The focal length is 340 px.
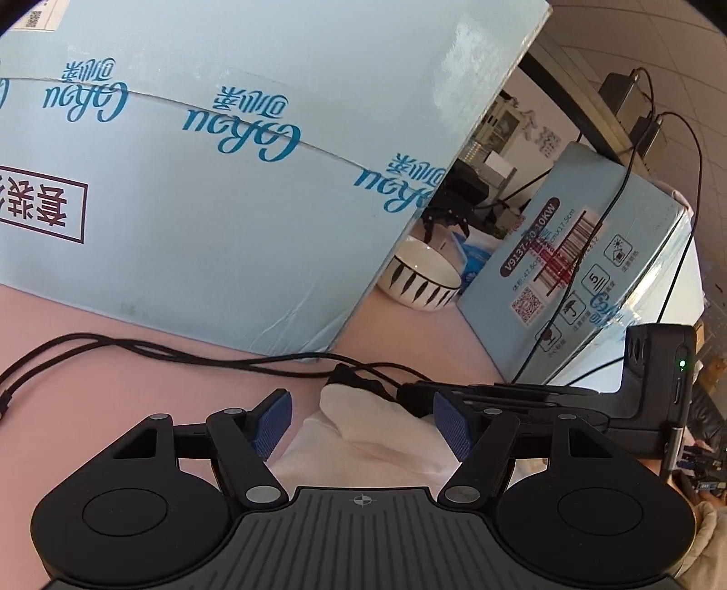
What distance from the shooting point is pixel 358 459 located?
0.19 m

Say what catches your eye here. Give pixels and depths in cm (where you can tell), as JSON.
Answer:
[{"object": "white garment", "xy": [377, 431]}, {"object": "large light-blue carton", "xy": [205, 182], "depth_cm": 14.1}]

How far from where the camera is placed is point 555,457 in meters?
0.07

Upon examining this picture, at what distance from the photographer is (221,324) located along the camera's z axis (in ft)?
0.65

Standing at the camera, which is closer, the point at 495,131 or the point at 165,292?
the point at 165,292

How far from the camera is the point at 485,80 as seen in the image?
129 millimetres

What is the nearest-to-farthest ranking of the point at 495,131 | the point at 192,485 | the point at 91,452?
1. the point at 192,485
2. the point at 91,452
3. the point at 495,131

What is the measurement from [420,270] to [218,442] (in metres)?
0.32

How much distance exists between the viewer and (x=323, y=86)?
12.3cm

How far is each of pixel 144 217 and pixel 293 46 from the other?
11.0 centimetres

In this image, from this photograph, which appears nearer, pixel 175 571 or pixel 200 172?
pixel 175 571

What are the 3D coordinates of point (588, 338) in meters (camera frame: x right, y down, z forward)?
(0.221, 0.023, 0.280)

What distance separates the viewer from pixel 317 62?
11.6 cm

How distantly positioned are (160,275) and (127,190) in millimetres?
53

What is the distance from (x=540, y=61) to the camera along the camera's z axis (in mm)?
186

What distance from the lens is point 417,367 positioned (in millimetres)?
301

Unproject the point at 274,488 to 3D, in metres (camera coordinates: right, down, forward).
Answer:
(-0.018, 0.036, 0.062)

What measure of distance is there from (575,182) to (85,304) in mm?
461
